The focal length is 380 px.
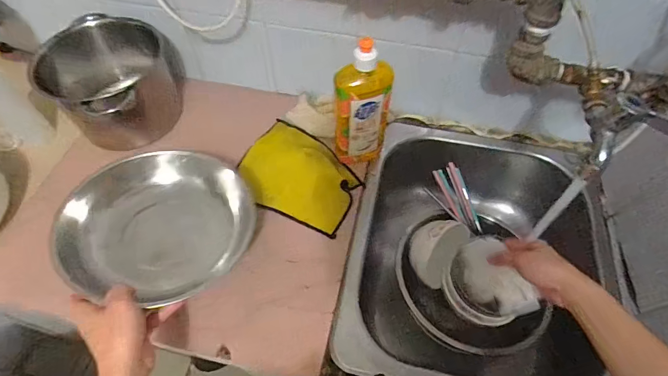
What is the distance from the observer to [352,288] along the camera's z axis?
51.6 centimetres

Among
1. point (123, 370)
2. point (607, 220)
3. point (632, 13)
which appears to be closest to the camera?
point (123, 370)

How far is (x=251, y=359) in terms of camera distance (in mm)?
482

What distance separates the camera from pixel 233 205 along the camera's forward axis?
1.591ft

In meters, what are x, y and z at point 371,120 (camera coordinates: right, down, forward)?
(0.054, -0.096, 0.539)

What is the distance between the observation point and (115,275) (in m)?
0.436

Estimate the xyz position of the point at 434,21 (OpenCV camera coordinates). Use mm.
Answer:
(137, -226, 515)

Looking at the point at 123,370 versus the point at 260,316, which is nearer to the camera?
the point at 123,370

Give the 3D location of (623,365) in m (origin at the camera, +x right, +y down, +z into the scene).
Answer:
(0.272, 0.167, 0.357)

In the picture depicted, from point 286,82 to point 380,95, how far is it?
0.231 meters

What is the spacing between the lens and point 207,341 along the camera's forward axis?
0.478 metres

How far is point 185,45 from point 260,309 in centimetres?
47.6

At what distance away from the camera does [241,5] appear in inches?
22.73

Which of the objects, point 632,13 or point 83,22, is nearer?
point 632,13

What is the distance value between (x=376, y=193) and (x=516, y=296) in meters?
0.239

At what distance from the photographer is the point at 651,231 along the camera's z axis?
18.36 inches

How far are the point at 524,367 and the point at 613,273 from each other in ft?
0.598

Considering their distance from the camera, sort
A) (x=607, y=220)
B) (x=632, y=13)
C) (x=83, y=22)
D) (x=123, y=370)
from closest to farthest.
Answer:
(x=123, y=370), (x=632, y=13), (x=607, y=220), (x=83, y=22)

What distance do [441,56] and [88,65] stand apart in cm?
54.7

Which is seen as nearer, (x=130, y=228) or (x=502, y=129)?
(x=130, y=228)

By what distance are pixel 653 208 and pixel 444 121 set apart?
310 mm

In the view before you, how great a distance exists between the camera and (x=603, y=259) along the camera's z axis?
53.4cm

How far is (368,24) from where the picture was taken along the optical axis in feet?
1.766
